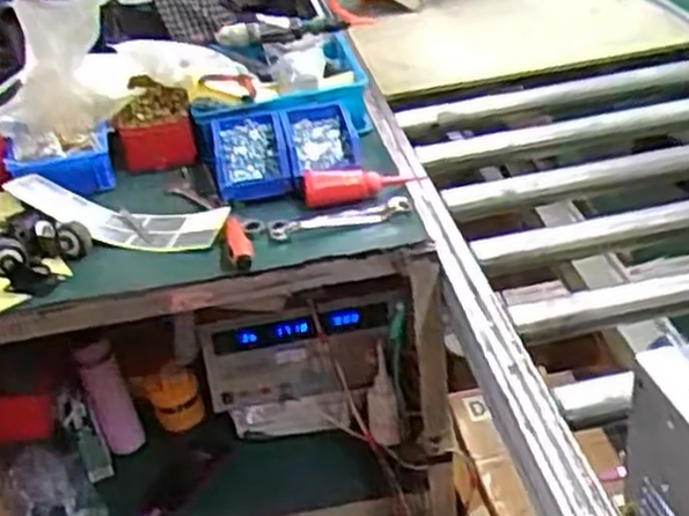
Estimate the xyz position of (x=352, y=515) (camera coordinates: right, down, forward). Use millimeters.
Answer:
(12, 382, 1329)

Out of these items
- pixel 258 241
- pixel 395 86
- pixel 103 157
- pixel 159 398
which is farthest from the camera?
pixel 395 86

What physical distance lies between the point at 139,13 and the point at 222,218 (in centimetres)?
77.5

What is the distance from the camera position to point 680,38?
1678mm

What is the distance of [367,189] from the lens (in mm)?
1166

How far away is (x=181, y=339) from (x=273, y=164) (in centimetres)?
32.8

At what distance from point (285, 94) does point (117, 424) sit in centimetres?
60.1

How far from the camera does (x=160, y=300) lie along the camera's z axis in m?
1.06

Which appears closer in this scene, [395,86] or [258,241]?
[258,241]

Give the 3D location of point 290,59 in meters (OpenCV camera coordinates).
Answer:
(-0.084, -0.305, 1.373)

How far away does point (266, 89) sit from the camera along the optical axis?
130.7 centimetres

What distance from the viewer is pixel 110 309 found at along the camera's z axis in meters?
1.06

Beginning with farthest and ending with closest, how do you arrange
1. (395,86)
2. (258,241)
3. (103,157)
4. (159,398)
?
(395,86)
(159,398)
(103,157)
(258,241)

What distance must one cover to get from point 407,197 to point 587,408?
0.37 meters

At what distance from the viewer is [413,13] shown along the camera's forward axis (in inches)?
68.77

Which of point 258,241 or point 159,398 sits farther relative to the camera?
point 159,398

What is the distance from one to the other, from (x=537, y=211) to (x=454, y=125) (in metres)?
0.27

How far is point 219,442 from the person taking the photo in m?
1.44

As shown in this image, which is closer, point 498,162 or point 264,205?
point 264,205

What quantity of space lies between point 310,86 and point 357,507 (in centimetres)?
62.5

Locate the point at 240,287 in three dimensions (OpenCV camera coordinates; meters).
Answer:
(-0.125, 0.035, 1.069)

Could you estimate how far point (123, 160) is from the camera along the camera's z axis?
1.28m

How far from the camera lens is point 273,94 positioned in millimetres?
1300
